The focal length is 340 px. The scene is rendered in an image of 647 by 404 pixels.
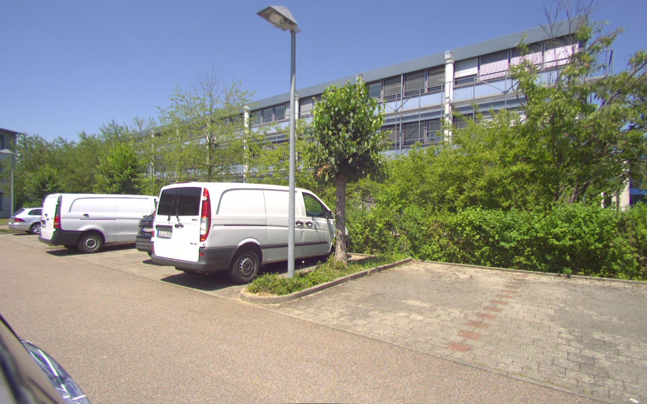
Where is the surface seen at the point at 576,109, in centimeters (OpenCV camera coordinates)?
(529, -182, 689)

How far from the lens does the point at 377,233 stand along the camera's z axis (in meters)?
9.53

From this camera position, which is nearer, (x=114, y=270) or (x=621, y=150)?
(x=114, y=270)

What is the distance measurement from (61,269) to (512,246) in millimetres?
10433

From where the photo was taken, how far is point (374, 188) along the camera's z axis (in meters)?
12.4

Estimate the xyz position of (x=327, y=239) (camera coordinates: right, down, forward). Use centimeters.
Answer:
(23, 94, 835)

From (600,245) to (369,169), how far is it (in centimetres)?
462

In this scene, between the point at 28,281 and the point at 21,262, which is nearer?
the point at 28,281

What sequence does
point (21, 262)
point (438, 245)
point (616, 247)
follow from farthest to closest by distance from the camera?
point (21, 262), point (438, 245), point (616, 247)

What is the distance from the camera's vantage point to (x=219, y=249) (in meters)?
5.76

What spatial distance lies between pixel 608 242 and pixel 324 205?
5801 mm

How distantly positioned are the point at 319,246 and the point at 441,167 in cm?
426

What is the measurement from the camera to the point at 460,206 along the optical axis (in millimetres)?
9287

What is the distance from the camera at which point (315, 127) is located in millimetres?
6848

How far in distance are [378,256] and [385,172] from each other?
2864 millimetres

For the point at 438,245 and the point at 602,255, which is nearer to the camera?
the point at 602,255

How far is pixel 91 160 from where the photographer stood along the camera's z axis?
93.1ft

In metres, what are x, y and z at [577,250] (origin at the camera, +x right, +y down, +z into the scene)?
(5.28, 0.98, 6.85)

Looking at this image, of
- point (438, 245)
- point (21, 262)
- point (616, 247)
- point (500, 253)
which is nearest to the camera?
point (616, 247)

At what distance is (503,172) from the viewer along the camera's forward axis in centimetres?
814

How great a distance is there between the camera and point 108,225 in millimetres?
11022

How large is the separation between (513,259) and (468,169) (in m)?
2.40

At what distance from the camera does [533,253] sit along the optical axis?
23.8ft
